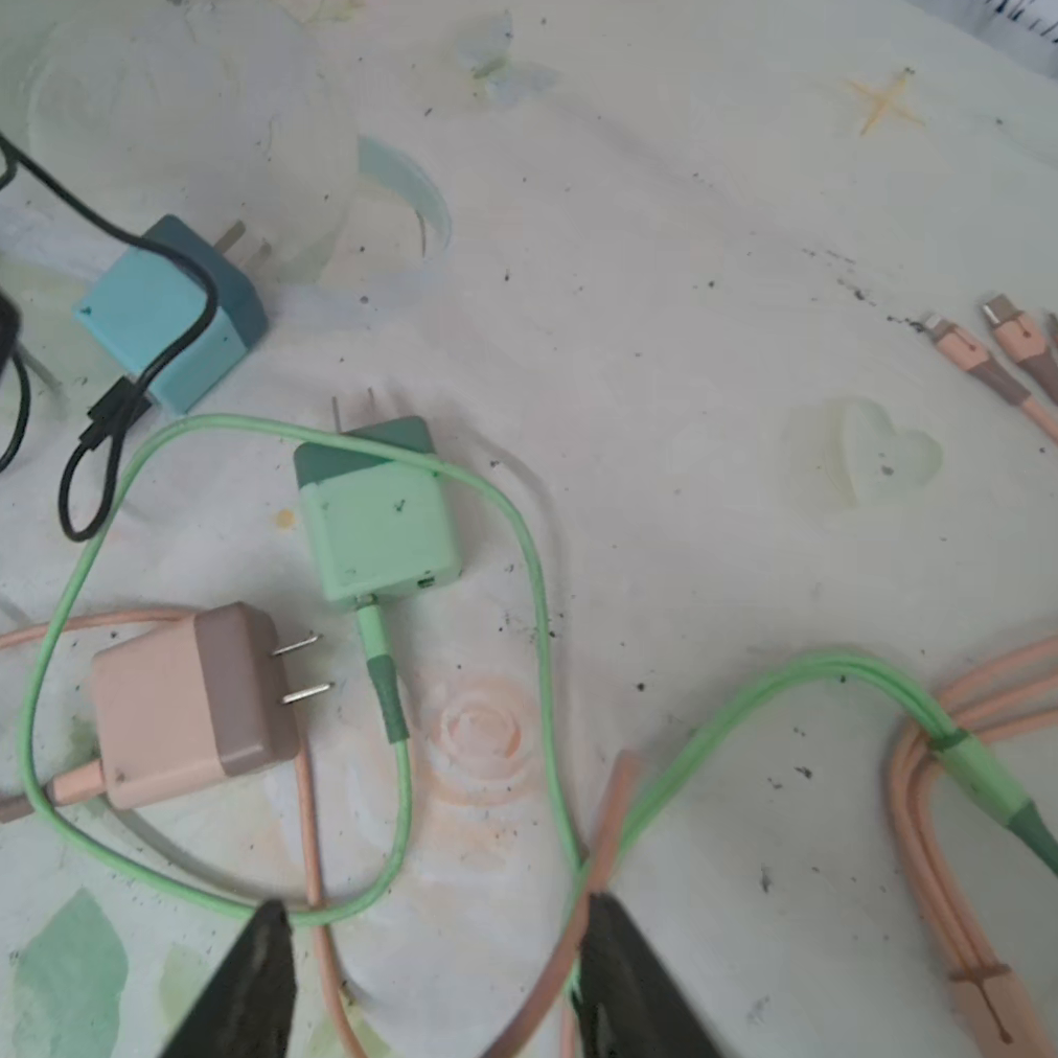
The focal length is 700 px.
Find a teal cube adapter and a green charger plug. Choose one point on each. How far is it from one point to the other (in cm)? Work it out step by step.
Teal cube adapter: pixel (138, 308), depth ≈ 21.7 cm
Green charger plug: pixel (375, 509), depth ≈ 19.9 cm
Offset across the image ≈ 9.5 cm
Depth offset = 21.7 - 19.9 = 1.8 cm
Distance = √(offset across the image² + depth offset²) = √(9.5² + 1.8²) = 9.7 cm
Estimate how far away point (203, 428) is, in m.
0.23
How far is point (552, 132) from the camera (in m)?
0.27
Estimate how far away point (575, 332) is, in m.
0.24
